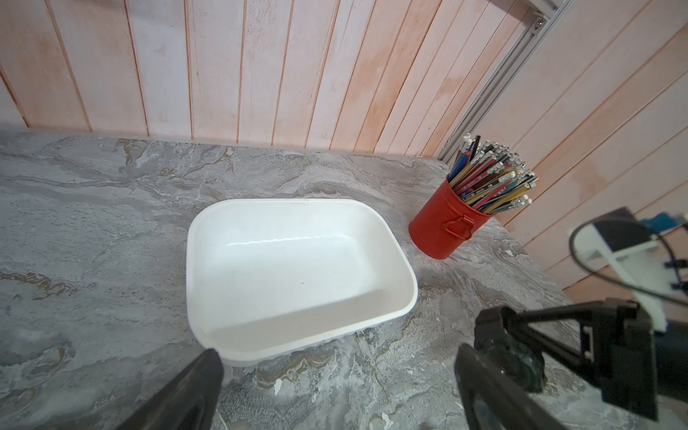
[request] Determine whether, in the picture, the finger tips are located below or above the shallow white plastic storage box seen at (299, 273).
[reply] In the picture, the finger tips are below the shallow white plastic storage box seen at (299, 273).
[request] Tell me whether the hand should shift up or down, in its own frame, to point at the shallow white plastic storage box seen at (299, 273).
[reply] You'd move down.
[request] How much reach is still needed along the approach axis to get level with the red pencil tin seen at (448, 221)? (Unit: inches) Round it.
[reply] About 11 inches.
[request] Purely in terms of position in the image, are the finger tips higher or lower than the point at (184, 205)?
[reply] The finger tips are lower in the image.
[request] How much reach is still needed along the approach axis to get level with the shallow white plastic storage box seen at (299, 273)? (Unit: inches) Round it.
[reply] About 7 inches.
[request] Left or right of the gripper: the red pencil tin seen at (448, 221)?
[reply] Right.
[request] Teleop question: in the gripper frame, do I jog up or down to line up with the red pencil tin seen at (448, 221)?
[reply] The gripper should go down.
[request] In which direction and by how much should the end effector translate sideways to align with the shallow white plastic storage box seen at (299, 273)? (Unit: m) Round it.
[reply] Just about 0.05 metres left.
